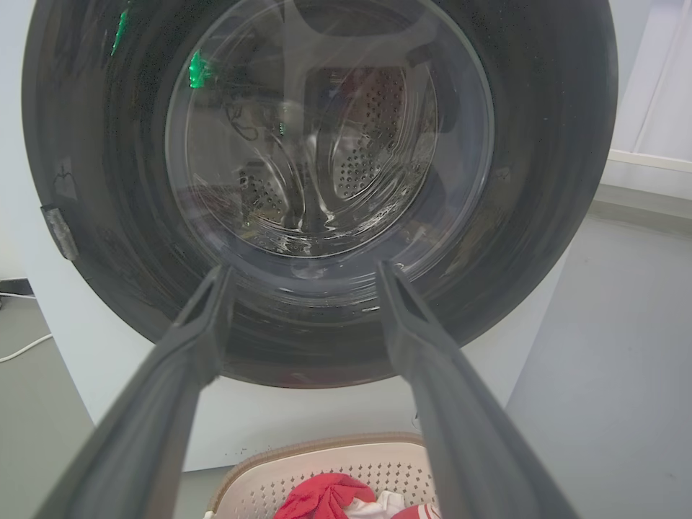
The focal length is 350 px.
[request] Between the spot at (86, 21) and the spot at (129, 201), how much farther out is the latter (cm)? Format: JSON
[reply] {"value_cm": 7.5}
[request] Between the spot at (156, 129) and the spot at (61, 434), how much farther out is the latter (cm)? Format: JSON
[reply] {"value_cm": 30.0}
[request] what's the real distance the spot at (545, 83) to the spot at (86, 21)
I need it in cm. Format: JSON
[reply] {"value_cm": 35.0}
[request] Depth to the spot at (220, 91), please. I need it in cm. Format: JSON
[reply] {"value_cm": 30.3}
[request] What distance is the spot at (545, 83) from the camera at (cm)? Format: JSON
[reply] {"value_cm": 29.5}
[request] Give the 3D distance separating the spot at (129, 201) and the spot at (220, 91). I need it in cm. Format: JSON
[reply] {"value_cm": 12.6}
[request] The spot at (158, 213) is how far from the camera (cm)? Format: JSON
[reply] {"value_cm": 31.1}
